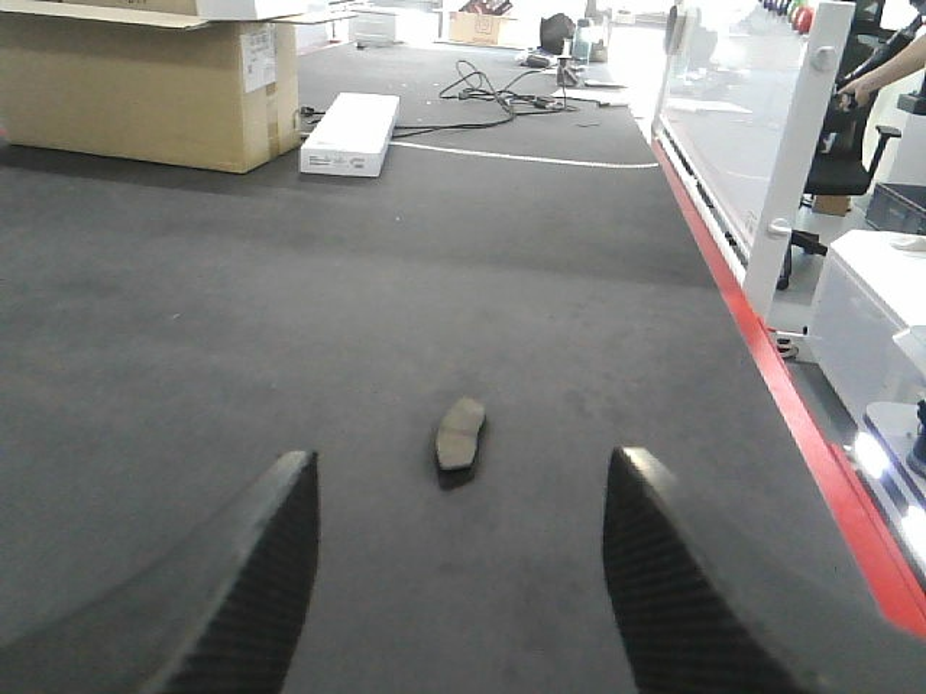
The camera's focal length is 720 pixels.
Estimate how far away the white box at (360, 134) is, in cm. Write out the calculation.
Real size ≈ 14.3 cm
Edge pixels: (313, 131), (390, 137)
Apparent size = √((390 - 313)² + (137 - 131)²) = 77 px
Depth = focal length × real size / apparent size = 720 × 14.3 / 77 = 133.7 cm
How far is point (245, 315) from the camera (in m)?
0.754
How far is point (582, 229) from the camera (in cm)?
108.7
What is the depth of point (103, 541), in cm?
46.2
